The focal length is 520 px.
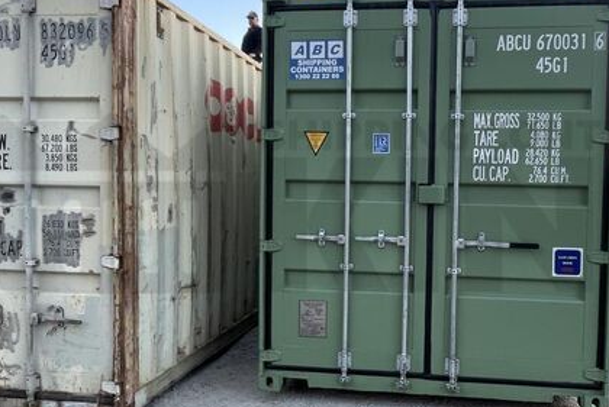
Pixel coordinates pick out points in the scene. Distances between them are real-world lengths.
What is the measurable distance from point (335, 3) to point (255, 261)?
319 cm

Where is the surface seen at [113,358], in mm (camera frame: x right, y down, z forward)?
(-1297, 1069, 3775)

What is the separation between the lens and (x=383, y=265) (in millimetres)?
3934

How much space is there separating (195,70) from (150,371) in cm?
253

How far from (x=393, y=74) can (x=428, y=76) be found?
0.26 meters

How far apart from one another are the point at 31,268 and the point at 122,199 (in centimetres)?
81

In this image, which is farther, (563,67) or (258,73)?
(258,73)

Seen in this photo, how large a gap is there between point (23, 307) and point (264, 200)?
1818 millimetres

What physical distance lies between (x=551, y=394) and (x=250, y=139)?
13.2 feet

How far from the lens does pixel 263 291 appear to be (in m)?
4.21

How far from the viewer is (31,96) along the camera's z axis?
3.81 metres

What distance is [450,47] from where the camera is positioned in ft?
12.3

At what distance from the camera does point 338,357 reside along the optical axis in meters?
4.05

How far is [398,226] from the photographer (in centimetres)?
390

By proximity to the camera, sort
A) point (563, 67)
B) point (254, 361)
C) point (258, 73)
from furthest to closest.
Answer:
point (258, 73), point (254, 361), point (563, 67)

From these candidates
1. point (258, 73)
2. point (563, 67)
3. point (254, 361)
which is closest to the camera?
point (563, 67)

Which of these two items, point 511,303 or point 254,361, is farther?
point 254,361

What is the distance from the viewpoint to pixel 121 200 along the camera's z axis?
372cm

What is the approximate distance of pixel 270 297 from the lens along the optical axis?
13.8 ft

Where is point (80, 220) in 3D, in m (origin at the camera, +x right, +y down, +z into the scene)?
(-1.53, 0.12, 3.82)

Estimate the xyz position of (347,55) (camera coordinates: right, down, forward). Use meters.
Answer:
(0.33, -1.11, 3.90)

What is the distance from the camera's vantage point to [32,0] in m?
3.79
